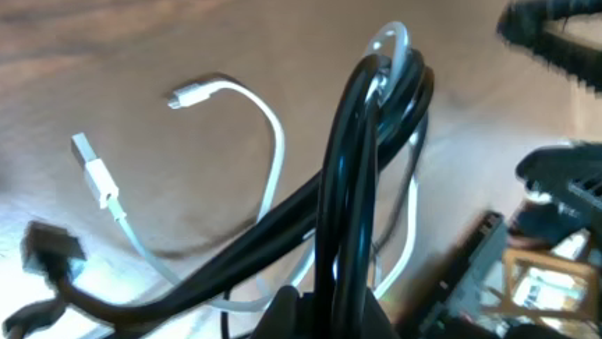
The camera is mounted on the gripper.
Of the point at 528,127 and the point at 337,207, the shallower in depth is the point at 337,207.
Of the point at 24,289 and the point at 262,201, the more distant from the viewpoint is the point at 262,201.
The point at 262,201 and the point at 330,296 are 10.3 in apart.
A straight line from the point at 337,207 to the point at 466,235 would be 21.7 in long.
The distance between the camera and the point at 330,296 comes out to 3.4 in.
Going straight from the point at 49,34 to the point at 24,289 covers 5.2 in.
